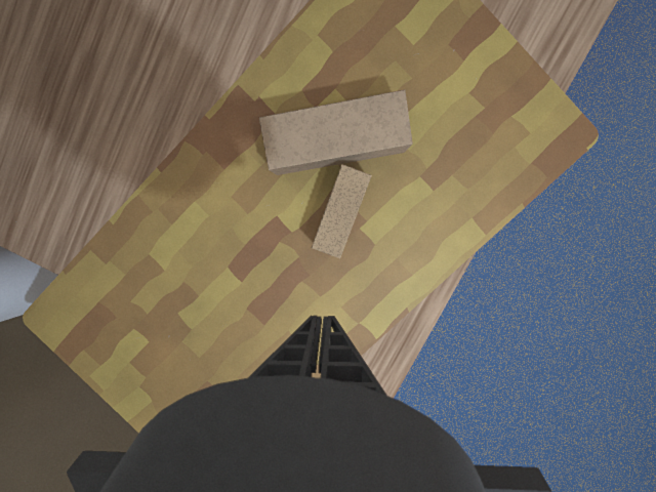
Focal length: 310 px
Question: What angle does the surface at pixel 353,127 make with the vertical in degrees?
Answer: 90 deg

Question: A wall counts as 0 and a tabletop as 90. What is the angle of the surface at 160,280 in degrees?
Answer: 90 deg

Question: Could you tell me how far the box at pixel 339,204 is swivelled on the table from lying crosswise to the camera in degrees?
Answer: 70 deg

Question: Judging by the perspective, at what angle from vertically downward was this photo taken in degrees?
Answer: 6 deg

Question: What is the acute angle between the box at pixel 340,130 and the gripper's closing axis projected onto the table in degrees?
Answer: 9 deg

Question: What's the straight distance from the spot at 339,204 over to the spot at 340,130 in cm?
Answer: 6 centimetres

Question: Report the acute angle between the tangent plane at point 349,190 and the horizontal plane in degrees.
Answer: 0 deg

